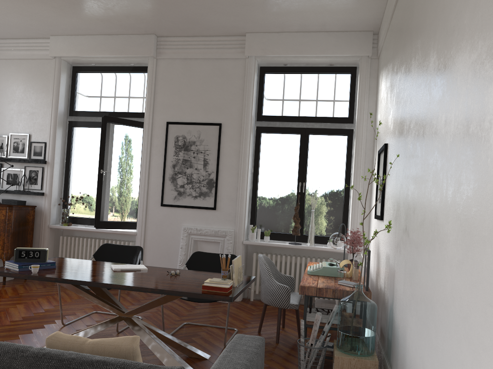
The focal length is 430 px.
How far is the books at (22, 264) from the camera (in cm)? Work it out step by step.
Opposite edges: (4, 263), (55, 263)
Actual span ≈ 46.8 cm
Apparent span = 55 − 4 = 51 px
Distance from the camera = focal length × actual span ÷ apparent span = 430 × 46.8 ÷ 51 = 394.6 cm
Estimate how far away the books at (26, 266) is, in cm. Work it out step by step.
Opposite edges: (4, 265), (55, 267)
Actual span ≈ 46.6 cm
Apparent span = √((55 − 4)² + (267 − 265)²) = 51 px
Distance from the camera = focal length × actual span ÷ apparent span = 430 × 46.6 ÷ 51 = 392.9 cm
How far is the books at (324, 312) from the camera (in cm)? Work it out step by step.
Opposite edges: (306, 314), (336, 307)
Actual span ≈ 29.3 cm
Apparent span = √((336 − 306)² + (314 − 307)²) = 31 px
Distance from the camera = focal length × actual span ÷ apparent span = 430 × 29.3 ÷ 31 = 406.4 cm
